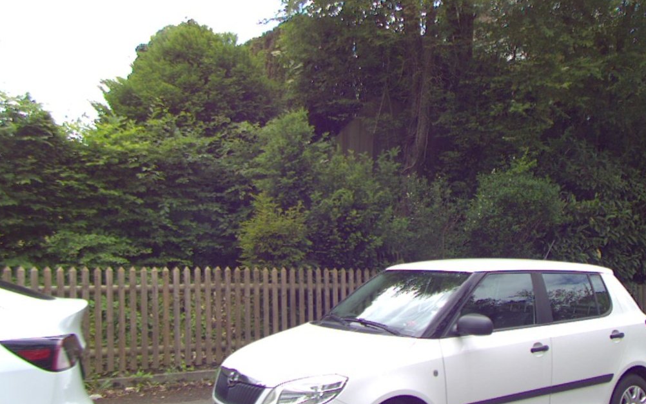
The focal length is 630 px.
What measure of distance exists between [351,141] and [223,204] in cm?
274

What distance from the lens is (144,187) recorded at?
8341mm

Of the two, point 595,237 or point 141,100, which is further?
point 595,237

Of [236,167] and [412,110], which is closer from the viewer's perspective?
[236,167]

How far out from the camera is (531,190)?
8764mm

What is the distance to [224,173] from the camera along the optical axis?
346 inches

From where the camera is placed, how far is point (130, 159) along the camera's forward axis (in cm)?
795

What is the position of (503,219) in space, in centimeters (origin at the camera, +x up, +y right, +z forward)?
(-24, 251, 883)

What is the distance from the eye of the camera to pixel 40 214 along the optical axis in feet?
24.8

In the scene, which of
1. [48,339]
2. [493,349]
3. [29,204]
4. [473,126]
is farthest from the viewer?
[473,126]

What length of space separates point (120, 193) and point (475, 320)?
16.7 feet

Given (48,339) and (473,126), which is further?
(473,126)

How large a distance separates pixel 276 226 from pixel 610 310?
145 inches

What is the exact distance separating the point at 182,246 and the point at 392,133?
405 centimetres

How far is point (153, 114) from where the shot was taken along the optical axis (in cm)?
935

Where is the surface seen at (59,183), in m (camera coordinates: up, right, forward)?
(0.20, -3.11, 7.56)

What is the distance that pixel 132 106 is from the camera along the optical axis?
9.44 meters

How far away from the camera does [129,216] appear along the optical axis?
7954 millimetres

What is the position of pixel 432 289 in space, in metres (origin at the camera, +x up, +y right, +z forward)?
(-0.79, 1.03, 5.94)

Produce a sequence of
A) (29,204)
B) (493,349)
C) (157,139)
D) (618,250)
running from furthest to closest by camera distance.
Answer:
(618,250), (157,139), (29,204), (493,349)

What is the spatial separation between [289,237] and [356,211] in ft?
3.03

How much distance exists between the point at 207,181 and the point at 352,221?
8.41 feet

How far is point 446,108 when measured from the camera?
10.2m
